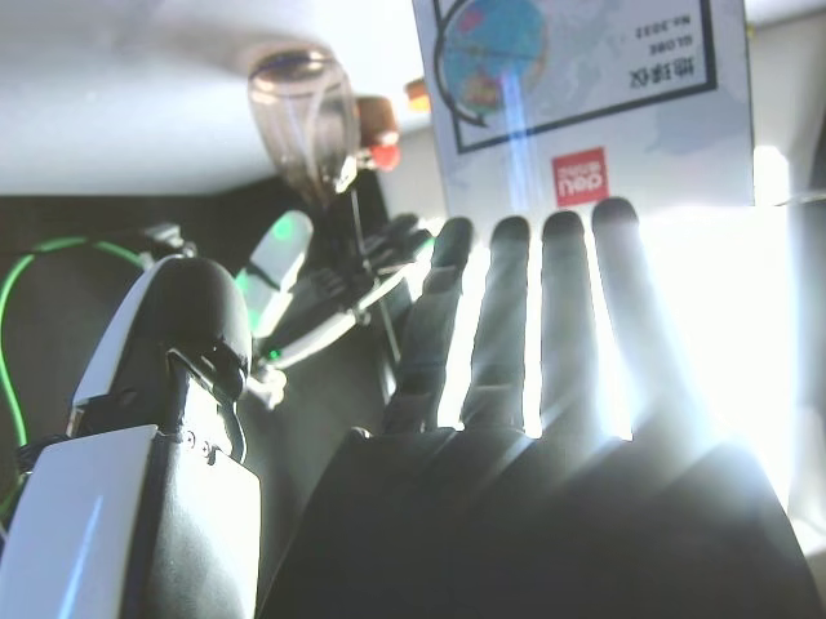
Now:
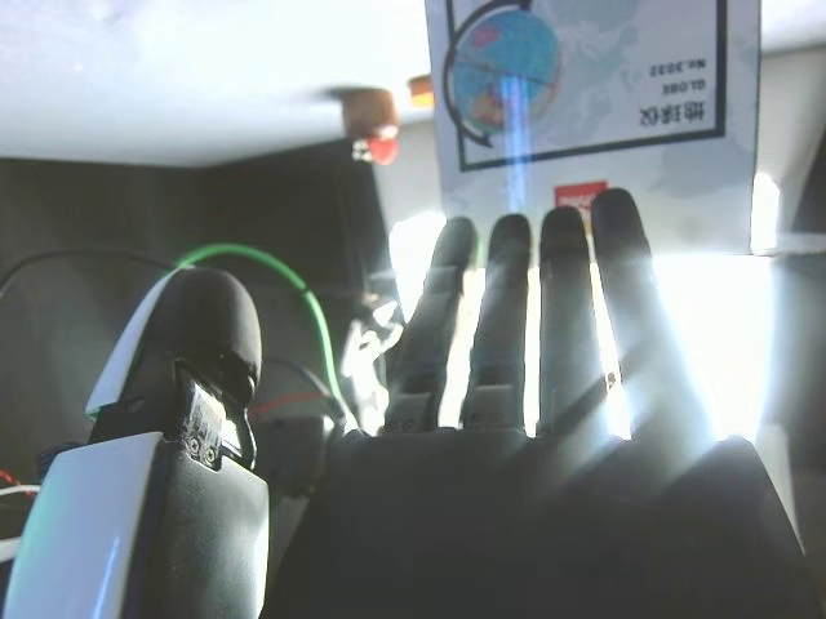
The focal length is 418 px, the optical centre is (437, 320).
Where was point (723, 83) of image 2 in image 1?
[710, 36]
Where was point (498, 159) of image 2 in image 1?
[494, 137]
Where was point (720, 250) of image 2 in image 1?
[725, 204]
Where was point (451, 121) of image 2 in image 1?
[445, 107]
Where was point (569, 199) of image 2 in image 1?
[568, 169]
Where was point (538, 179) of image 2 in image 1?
[535, 153]
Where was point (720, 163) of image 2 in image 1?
[716, 116]
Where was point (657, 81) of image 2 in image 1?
[644, 43]
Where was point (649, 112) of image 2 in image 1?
[639, 74]
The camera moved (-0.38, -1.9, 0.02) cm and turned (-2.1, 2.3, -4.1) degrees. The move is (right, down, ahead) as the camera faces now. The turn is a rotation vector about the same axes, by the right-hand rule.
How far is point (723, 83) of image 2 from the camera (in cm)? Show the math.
Same point in image 1: (710, 36)
Lens distortion: small
With the camera's turn undone = (710, 36) rotated by (2.1, -2.3, 4.1) degrees = (713, 41)
Disparity in y = 41 − 83 = -42 px
Pixels from centre = 41 − 320 = -279 px
Depth = (focal length × move down − pixels from centre × move ahead) / disparity = (418 × (-1.9) − (-279) × 0.02) / (-42) = (-794.2 − (-5.58)) / (-42) = -788.62 / (-42) = 18.8 cm
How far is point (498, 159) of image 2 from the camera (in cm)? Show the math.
Same point in image 1: (494, 137)
Lens distortion: small
With the camera's turn undone = (494, 137) rotated by (2.1, -2.3, 4.1) degrees = (491, 124)
Disparity in y = 124 − 159 = -35 px
Pixels from centre = 124 − 320 = -196 px
Depth = (focal length × move down − pixels from centre × move ahead) / disparity = (418 × (-1.9) − (-196) × 0.02) / (-35) = (-794.2 − (-3.92)) / (-35) = -790.28 / (-35) = 22.6 cm
